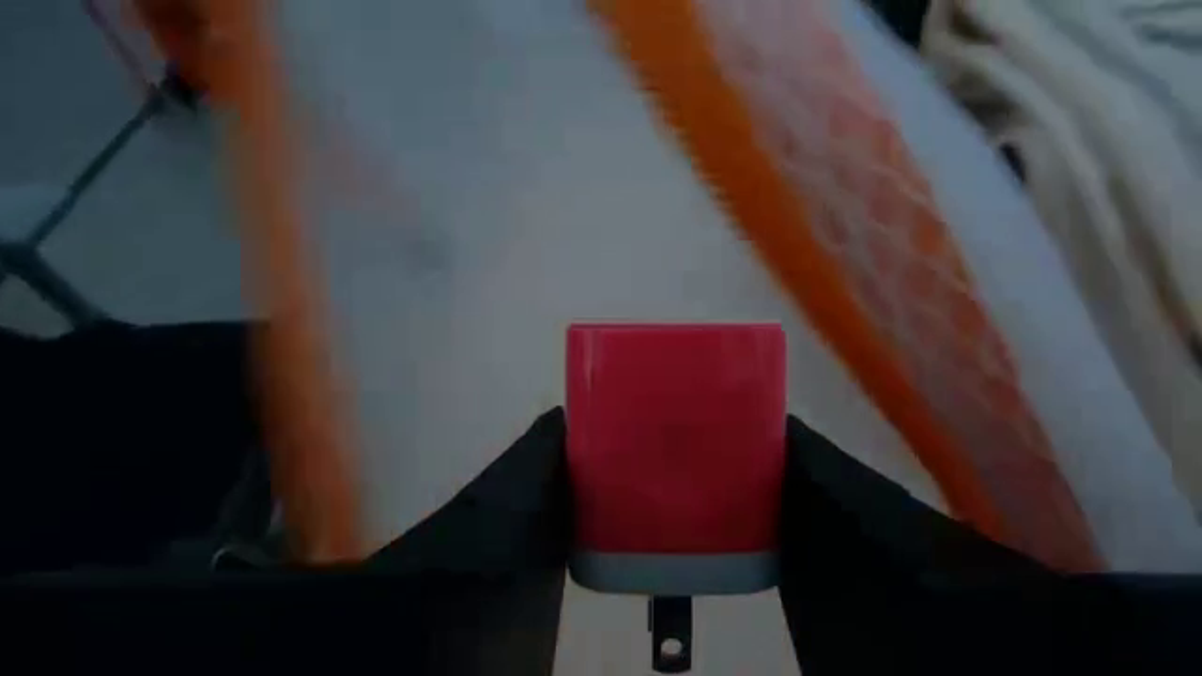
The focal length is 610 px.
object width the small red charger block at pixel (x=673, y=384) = 0.03 m
